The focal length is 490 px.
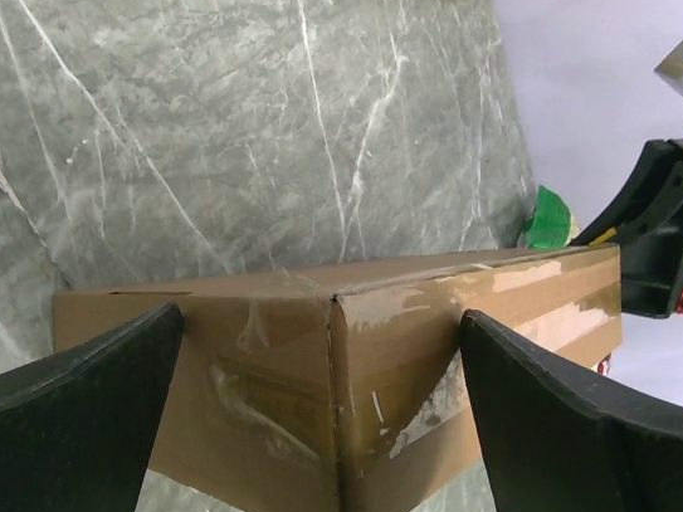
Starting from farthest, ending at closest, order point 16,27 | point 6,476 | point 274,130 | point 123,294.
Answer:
1. point 274,130
2. point 16,27
3. point 123,294
4. point 6,476

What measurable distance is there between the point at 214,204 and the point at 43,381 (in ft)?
0.73

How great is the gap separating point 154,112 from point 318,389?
21.7 cm

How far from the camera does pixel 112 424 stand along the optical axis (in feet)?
0.34

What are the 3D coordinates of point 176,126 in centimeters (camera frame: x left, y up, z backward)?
(9.6, 7.5, -28.5)

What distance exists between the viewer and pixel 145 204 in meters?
0.27

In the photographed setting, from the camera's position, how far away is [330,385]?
0.381ft

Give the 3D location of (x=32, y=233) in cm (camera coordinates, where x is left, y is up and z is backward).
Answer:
(14.4, 1.1, -22.7)

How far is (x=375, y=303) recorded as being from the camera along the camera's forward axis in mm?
123

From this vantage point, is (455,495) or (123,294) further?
(455,495)

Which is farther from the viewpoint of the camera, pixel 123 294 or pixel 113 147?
pixel 113 147

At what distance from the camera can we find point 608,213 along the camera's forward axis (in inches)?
13.12

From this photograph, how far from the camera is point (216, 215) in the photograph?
303mm

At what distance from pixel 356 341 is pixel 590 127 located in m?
0.67

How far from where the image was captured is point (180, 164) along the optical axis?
28.5 cm

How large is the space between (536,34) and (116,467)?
0.70 m

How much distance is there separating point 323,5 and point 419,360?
0.34 meters

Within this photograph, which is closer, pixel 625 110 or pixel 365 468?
pixel 365 468

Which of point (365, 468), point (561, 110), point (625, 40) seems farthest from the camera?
point (561, 110)

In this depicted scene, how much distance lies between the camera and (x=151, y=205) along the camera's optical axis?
271 mm

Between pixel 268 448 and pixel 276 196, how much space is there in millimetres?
228

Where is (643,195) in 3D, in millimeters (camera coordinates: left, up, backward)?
(-195, 39, -317)

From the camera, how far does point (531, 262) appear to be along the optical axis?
0.20 m
